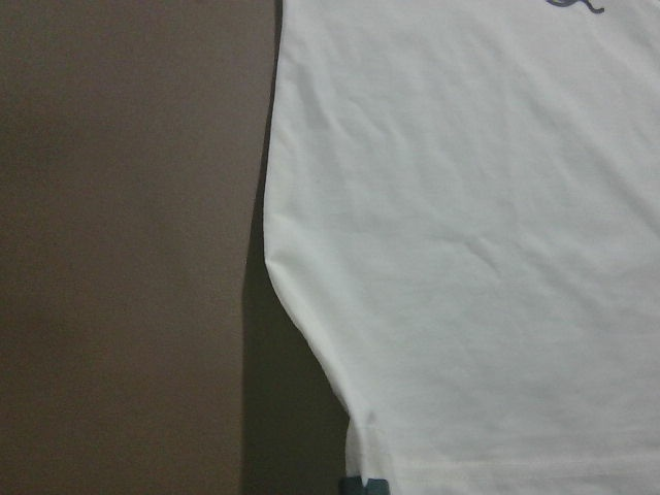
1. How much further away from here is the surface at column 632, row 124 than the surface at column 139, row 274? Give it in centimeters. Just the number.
7.0
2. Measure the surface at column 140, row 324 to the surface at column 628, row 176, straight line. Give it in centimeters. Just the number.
25.8
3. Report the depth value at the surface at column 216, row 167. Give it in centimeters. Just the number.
21.3
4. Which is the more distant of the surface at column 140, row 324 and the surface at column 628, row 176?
surface at column 628, row 176
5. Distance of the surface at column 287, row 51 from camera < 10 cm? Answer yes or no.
no
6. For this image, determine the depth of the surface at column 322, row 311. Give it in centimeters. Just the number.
21.0
